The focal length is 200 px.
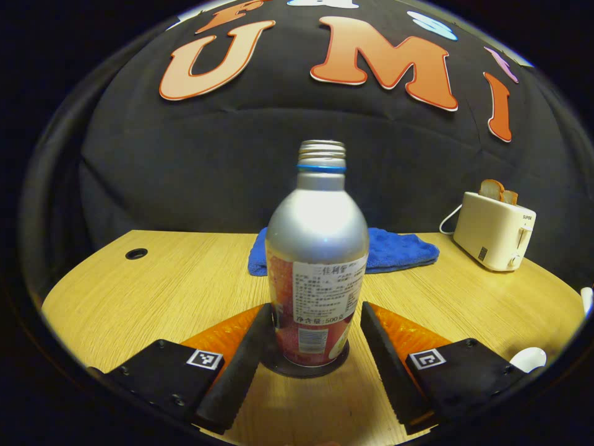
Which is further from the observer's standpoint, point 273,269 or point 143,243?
point 143,243

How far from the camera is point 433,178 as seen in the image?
0.383 m

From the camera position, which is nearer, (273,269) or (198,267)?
(273,269)

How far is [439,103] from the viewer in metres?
0.278

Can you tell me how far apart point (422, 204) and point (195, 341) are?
514mm

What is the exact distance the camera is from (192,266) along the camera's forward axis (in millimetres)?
288

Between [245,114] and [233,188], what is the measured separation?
0.168 m

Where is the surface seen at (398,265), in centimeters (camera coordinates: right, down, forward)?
(16.1, 7.7, 28.0)

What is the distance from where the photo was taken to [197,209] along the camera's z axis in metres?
0.396

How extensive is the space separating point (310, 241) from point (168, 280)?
270 millimetres

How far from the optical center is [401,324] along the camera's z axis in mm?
96

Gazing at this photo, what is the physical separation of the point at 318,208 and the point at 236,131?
0.328 m

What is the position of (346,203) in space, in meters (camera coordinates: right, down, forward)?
(0.024, -0.011, 0.095)

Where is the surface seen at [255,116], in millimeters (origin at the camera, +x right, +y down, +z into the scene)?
(-81, -226, 315)

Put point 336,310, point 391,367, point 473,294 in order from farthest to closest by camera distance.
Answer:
1. point 473,294
2. point 336,310
3. point 391,367

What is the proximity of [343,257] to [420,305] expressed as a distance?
0.196m

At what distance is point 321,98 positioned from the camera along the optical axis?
0.300 meters

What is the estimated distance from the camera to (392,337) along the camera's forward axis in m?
0.085

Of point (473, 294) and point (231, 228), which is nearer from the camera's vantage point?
point (473, 294)

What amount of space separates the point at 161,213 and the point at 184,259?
0.184m

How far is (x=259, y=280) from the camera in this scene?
26.4cm

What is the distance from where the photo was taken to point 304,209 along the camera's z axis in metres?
0.091

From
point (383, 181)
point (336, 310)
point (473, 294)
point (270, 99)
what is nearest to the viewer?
point (336, 310)
